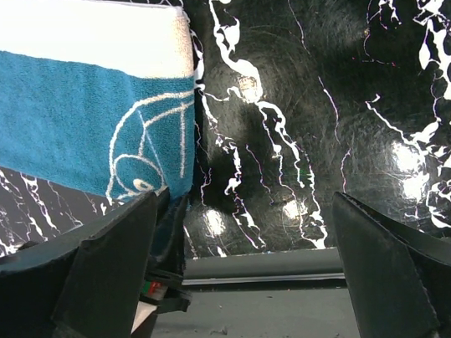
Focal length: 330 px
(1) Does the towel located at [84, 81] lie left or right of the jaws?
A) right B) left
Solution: B)
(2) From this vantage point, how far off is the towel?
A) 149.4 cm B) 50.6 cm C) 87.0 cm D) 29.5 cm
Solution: D)
